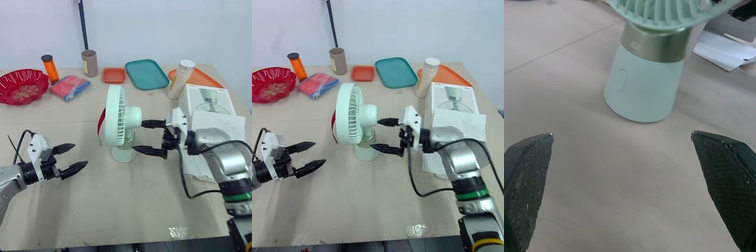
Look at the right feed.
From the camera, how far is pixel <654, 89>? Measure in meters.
0.210

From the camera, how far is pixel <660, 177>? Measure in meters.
0.182

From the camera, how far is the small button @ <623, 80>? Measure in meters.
0.210

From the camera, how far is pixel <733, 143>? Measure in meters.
0.078

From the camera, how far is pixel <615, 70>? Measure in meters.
0.215

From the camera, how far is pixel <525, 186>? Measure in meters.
0.066

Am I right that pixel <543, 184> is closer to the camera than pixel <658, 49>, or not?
yes

